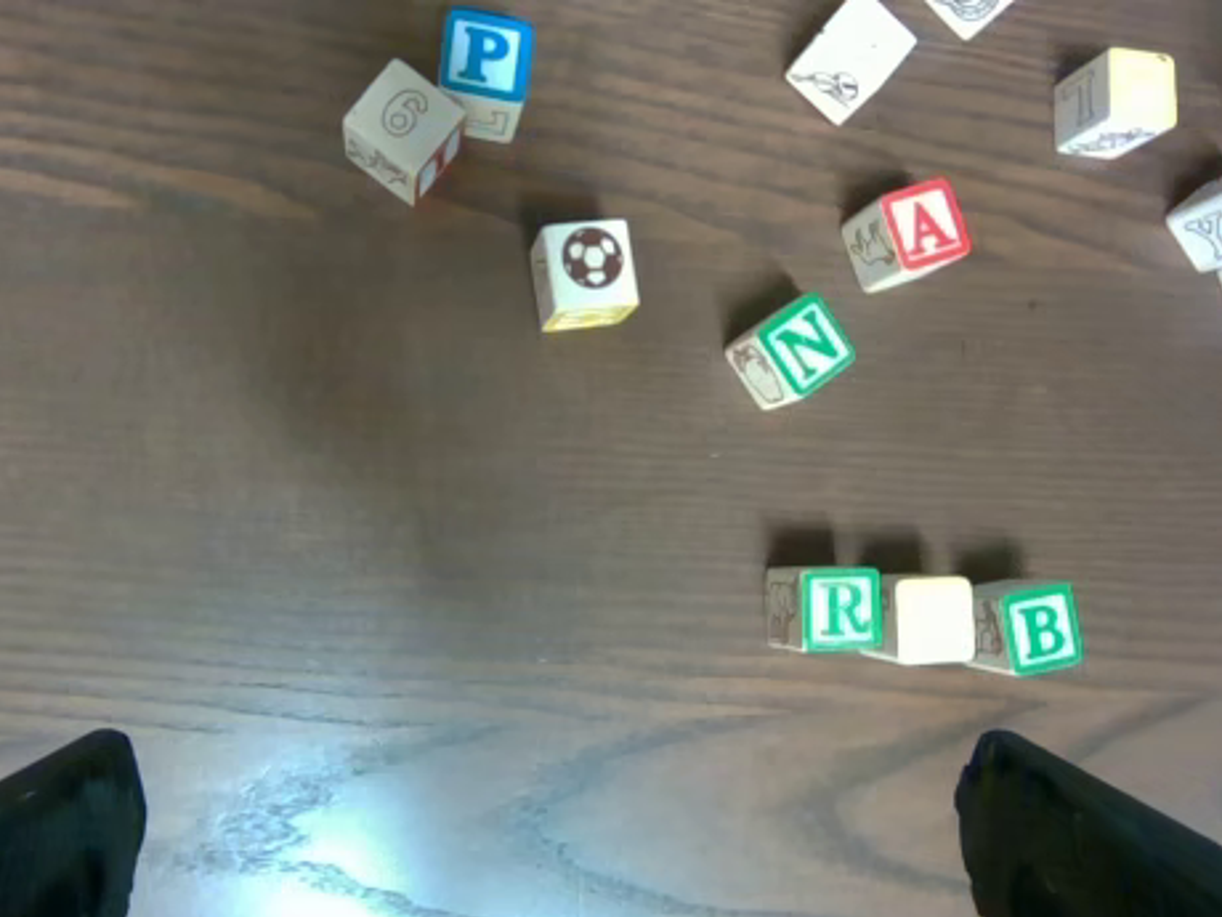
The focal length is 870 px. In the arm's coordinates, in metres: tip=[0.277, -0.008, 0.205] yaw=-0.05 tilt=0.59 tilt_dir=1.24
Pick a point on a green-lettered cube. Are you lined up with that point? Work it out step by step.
Green-lettered cube: at (822, 599)
Spot straight below the gripper: (426, 637)
Gap right in the image: about 0.134 m
Gap up in the image: about 0.016 m
Image right, in the arm's axes = (cos(yaw), sin(yaw)) = (cos(-0.05), sin(-0.05)) = (0.999, -0.050)
Image up, in the arm's axes = (-sin(yaw), cos(yaw)) = (0.050, 0.999)
Move = gap right * image right + gap up * image up = 0.134 * (0.999, -0.050) + 0.016 * (0.050, 0.999) = (0.135, 0.009) m
New position = tip + move = (0.277, -0.008) + (0.135, 0.009) = (0.412, 0.001) m
Distance to move = sqrt(0.135^2 + 0.009^2) = 0.135 m
Lined up (within 0.02 m)? 0.135 >= 0.02, so no
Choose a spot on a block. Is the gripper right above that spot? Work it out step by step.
Block: at (1117, 97)
Spot straight below the gripper: (426, 637)
Gap right in the image: about 0.261 m
Gap up in the image: about 0.211 m
Image right, in the arm's axes = (cos(yaw), sin(yaw)) = (cos(-0.05), sin(-0.05)) = (0.999, -0.050)
Image up, in the arm's axes = (-sin(yaw), cos(yaw)) = (0.050, 0.999)
Move = gap right * image right + gap up * image up = 0.261 * (0.999, -0.050) + 0.211 * (0.050, 0.999) = (0.271, 0.198) m
New position = tip + move = (0.277, -0.008) + (0.271, 0.198) = (0.548, 0.190) m
Distance to move = sqrt(0.271^2 + 0.198^2) = 0.336 m
Lined up (within 0.02 m)? 0.336 >= 0.02, so no
